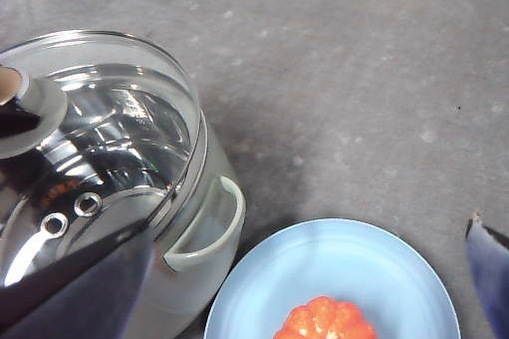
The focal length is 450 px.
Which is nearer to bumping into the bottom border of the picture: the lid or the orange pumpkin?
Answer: the orange pumpkin
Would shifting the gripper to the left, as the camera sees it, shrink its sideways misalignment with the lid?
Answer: yes
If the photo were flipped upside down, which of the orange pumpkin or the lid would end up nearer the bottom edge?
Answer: the lid
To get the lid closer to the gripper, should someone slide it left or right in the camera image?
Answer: right
